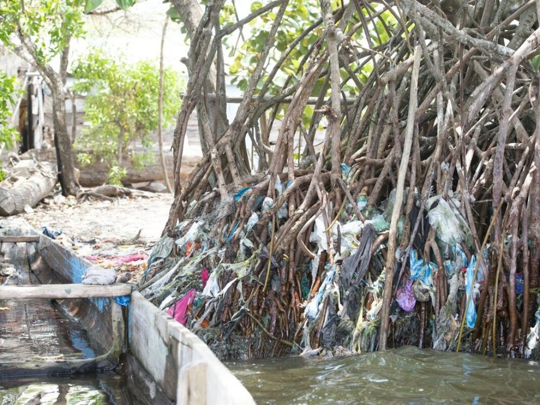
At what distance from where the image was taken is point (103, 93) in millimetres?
15430

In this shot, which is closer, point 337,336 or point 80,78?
point 337,336

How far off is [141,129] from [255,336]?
42.2 ft

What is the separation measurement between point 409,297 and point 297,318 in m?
0.68

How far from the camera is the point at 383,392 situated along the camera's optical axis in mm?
3240

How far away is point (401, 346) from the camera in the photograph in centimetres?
403

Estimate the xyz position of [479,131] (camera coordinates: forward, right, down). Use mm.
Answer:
(4562, 1402, -472)

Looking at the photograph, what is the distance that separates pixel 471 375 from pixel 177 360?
156cm

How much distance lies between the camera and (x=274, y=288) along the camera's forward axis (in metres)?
4.17

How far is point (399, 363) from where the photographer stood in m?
3.65

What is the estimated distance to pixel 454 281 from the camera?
397 centimetres

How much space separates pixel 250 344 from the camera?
13.4 feet

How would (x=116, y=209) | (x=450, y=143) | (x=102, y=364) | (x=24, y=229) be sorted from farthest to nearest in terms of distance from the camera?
(x=116, y=209)
(x=24, y=229)
(x=450, y=143)
(x=102, y=364)

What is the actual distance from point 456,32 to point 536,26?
155cm

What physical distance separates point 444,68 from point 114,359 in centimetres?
271

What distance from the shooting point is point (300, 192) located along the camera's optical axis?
14.8ft

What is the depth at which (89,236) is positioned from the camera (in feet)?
29.9

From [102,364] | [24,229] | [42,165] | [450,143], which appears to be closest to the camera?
[102,364]

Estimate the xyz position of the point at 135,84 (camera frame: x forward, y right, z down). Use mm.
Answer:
(15680, -3079, -2703)

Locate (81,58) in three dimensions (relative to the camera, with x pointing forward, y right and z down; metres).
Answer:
(14.64, -4.04, -3.09)

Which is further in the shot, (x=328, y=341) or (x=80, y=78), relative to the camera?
(x=80, y=78)

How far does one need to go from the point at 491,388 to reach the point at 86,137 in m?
14.6
